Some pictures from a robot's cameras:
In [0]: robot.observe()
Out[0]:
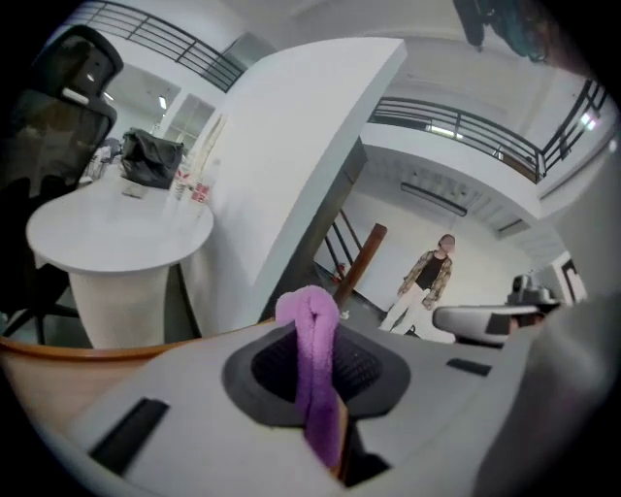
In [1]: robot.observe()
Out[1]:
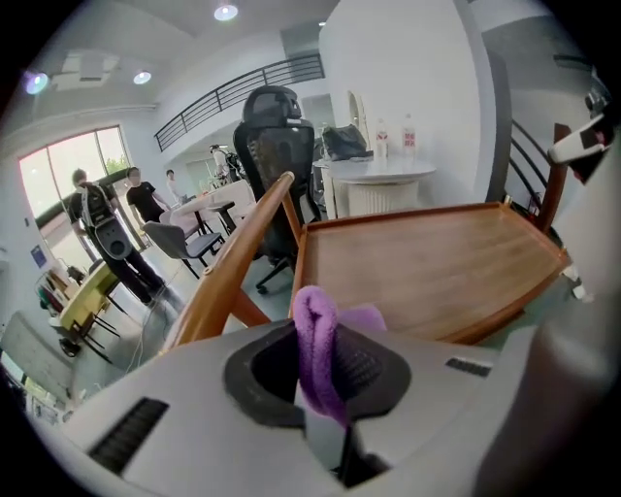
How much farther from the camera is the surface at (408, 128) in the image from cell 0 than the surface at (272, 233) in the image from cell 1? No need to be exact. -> 0.8m.
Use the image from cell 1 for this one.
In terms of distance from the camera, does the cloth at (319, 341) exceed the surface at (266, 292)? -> No.
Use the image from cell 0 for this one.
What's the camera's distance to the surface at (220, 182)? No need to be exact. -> About 0.7m.
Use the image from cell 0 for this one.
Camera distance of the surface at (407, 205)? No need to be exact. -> About 2.5m.
